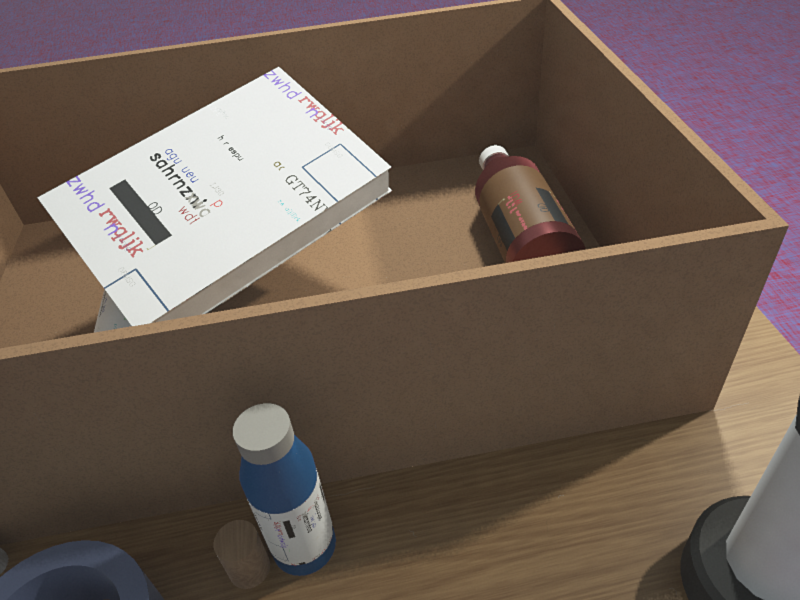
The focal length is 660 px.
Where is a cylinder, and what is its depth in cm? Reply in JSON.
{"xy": [242, 554], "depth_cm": 39.5}
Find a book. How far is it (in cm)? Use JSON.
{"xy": [216, 199], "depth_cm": 52.7}
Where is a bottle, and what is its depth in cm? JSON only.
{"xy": [522, 209], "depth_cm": 57.5}
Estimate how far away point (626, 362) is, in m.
0.43
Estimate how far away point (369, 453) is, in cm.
45.4
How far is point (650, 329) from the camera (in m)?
0.42
